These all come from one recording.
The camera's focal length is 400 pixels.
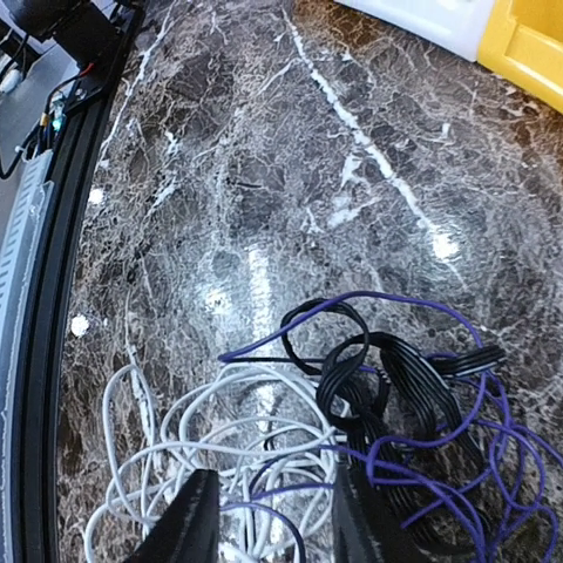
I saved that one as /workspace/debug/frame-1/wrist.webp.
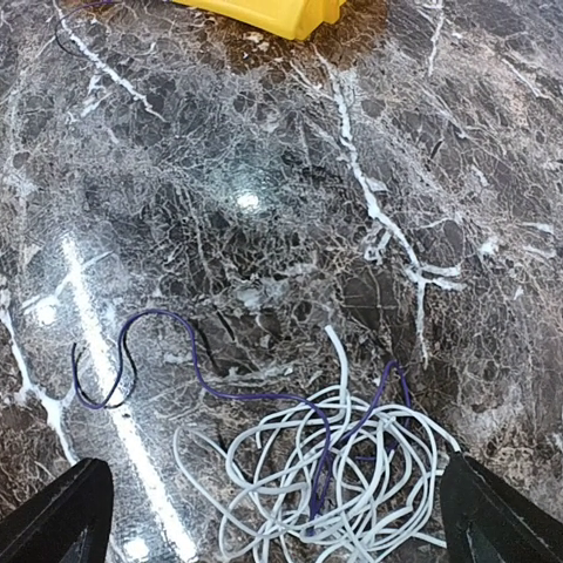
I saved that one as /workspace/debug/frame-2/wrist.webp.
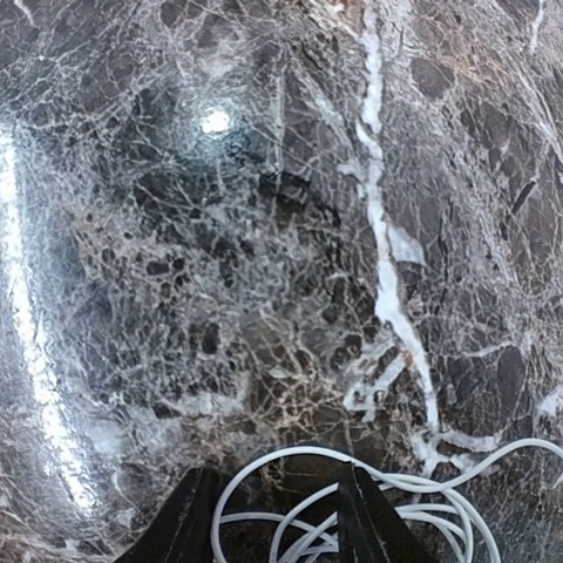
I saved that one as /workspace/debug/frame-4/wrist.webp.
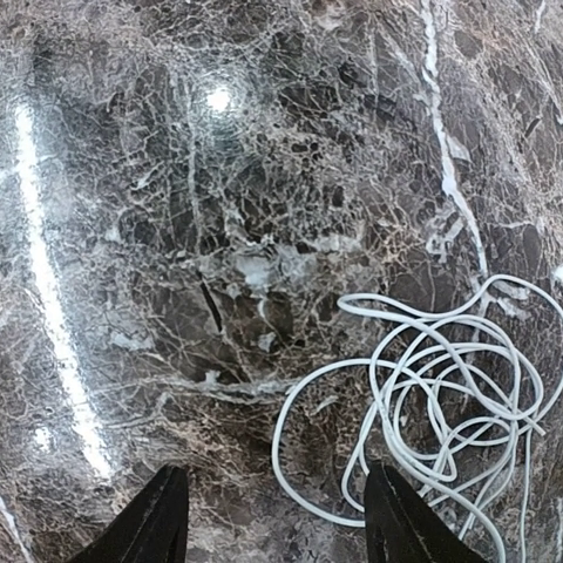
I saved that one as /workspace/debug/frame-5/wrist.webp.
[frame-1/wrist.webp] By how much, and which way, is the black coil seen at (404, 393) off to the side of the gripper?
4.4 cm right
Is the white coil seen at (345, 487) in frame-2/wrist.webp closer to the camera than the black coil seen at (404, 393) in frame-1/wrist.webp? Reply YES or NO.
NO
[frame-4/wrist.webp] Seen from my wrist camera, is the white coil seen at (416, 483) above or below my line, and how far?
0.9 cm down
